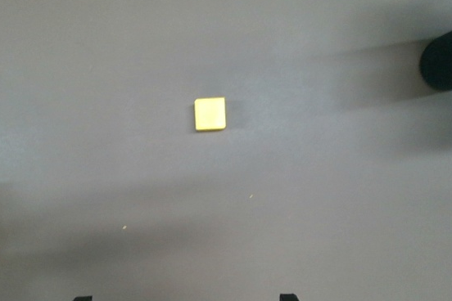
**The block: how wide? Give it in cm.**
5.2

